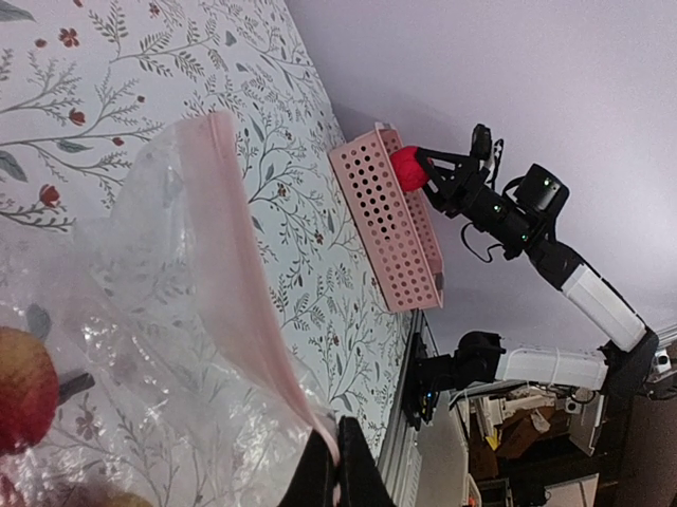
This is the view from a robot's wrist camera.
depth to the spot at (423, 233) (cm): 70.0
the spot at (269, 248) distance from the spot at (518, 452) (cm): 451.8
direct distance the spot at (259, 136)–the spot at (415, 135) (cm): 39.3
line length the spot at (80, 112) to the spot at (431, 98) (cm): 59.3
